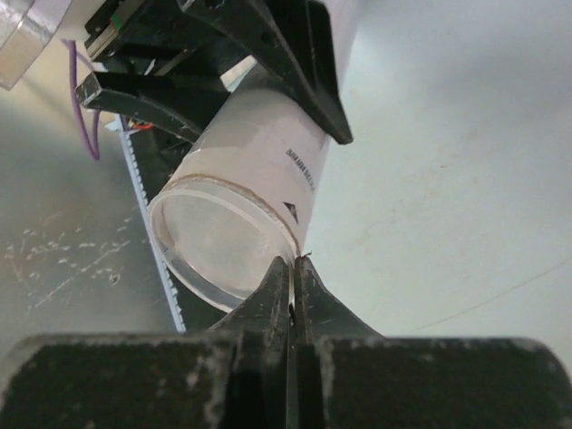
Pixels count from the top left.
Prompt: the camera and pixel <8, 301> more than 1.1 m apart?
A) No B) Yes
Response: A

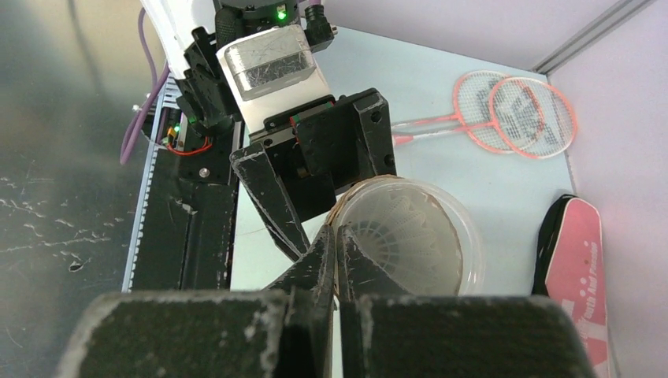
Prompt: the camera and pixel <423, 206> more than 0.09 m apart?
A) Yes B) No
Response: A

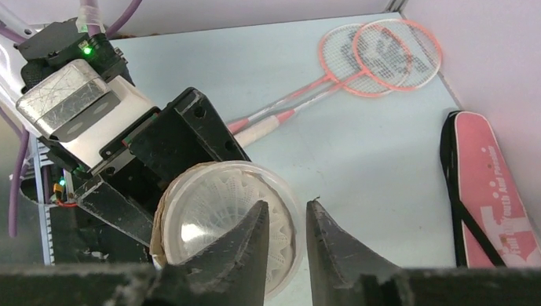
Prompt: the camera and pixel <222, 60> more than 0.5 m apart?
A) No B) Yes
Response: B

